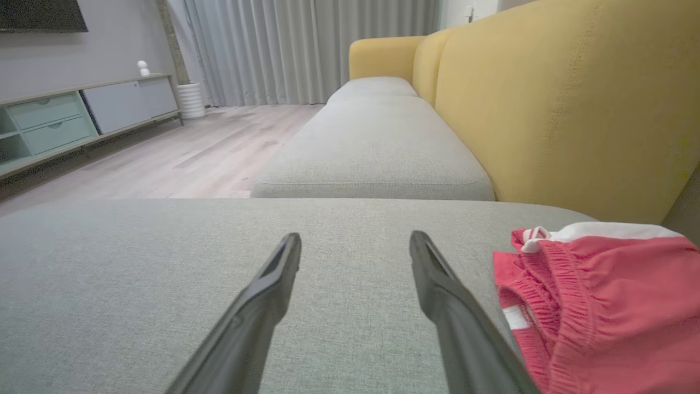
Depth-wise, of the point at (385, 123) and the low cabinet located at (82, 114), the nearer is the point at (385, 123).
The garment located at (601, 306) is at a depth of 16.1cm.
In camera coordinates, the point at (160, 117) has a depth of 244.3cm.
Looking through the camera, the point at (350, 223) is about 35.5cm away.
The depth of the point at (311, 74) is 331.7cm.
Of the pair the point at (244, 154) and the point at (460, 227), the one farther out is the point at (244, 154).
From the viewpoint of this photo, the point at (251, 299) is 7.6cm away.
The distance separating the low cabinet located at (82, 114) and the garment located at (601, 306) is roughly 267.7cm.
